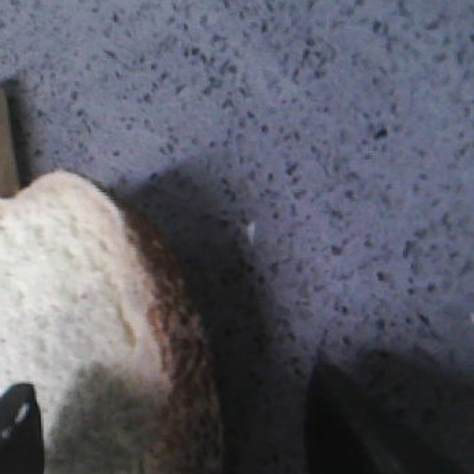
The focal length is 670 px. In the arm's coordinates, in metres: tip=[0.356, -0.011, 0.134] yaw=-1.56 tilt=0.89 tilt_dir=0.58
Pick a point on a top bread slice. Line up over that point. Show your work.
Top bread slice: pixel (48, 288)
Going straight down, the gripper lands at: (187, 426)
Offset right in the image ≈ -0.031 m
Offset up in the image ≈ 0.029 m
Image right, in the arm's axes = (cos(yaw), sin(yaw)) = (cos(-1.56), sin(-1.56)) = (0.011, -1.000)
Image up, in the arm's axes = (-sin(yaw), cos(yaw)) = (1.000, 0.011)
Move = offset right × image right + offset up × image up = -0.031 × (0.011, -1.000) + 0.029 × (1.000, 0.011) = (0.029, 0.031) m
Goal = tip + move = (0.356, -0.011) + (0.029, 0.031) = (0.385, 0.020) m
Distance to move = √(0.029² + 0.031²) = 0.042 m
Lined up to begin with (within 0.02 m)? 0.042 ≥ 0.02, so no
